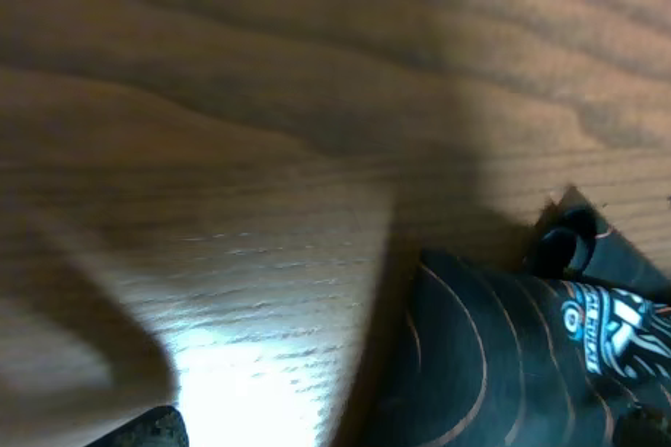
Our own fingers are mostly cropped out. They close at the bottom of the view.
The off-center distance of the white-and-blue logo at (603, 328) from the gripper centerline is 60 mm to the right.
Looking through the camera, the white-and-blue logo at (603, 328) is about 140 mm away.
